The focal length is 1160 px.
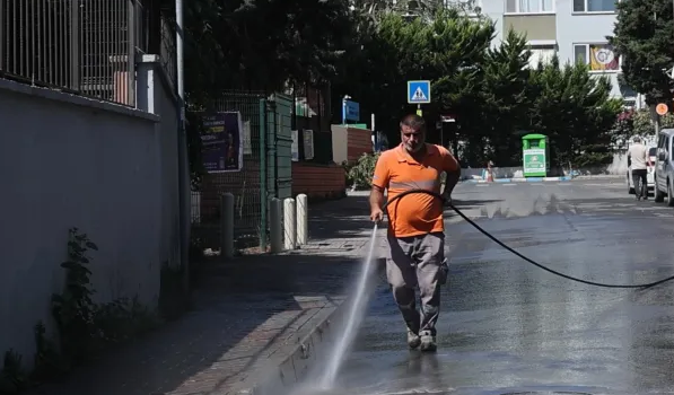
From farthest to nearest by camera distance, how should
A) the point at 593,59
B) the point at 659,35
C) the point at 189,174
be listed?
1. the point at 593,59
2. the point at 659,35
3. the point at 189,174

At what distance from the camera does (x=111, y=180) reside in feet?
32.1

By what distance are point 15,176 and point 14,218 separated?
268mm

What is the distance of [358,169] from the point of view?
46.0m

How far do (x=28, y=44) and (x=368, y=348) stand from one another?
3.70 meters

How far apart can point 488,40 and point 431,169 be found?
174ft

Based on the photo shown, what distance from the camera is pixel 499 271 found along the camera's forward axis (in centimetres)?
1537

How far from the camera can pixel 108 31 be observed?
1049 cm

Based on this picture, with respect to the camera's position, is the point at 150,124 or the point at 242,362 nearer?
the point at 242,362

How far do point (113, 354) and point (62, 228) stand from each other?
1172 millimetres

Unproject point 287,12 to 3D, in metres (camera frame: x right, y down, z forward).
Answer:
(-0.98, -3.66, 23.04)

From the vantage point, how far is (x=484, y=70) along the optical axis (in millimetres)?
60640

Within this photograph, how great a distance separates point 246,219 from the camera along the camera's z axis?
19.4 metres

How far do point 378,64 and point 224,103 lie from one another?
4058 cm

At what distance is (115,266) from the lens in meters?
9.88

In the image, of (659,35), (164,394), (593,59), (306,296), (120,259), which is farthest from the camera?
(593,59)

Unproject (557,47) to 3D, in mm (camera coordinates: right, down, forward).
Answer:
(12976, -8817, 68641)

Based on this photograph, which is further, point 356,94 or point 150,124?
point 356,94

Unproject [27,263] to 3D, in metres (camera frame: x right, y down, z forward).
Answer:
(-2.06, 0.44, 7.72)

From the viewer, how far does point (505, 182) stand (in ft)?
188

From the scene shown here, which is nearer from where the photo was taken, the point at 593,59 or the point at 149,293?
the point at 149,293

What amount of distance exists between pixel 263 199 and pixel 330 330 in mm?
8703

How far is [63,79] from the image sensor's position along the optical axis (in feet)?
29.3
